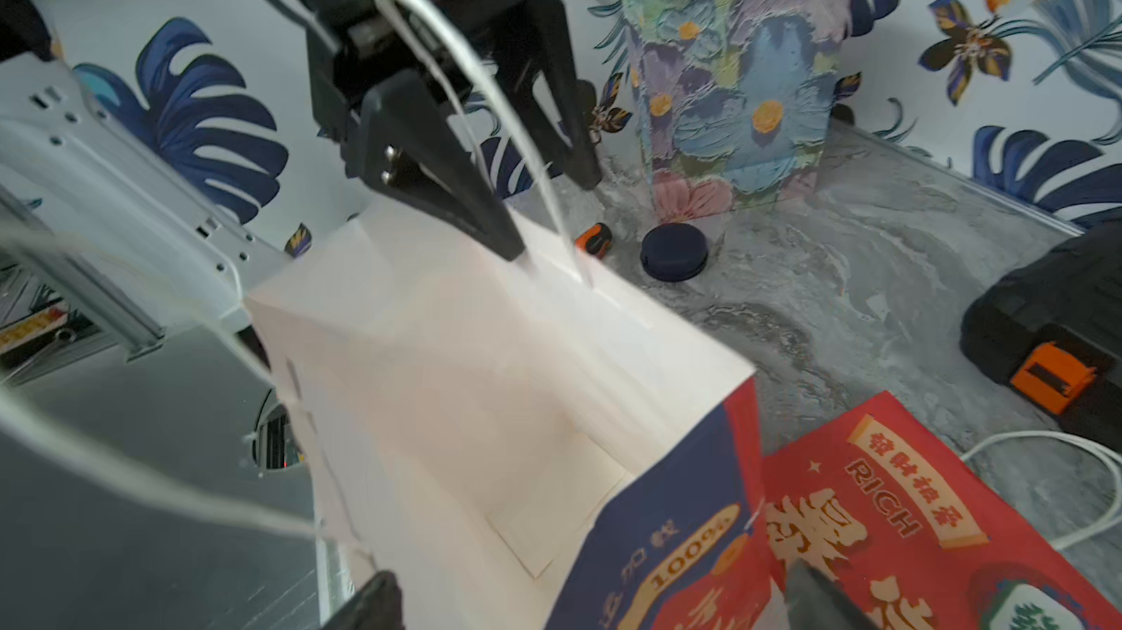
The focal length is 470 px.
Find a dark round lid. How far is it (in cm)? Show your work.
Location: (673, 251)
Edges: (639, 252), (709, 252)
Size in pixels = 709 - 639 = 70 px
Real size ≈ 8.3 cm
Distance from the camera = focal length · real size / size in pixels = 470 · 8.3 / 70 = 55.7 cm
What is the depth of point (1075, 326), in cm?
35.3
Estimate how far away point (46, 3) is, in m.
0.458
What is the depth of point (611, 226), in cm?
65.9
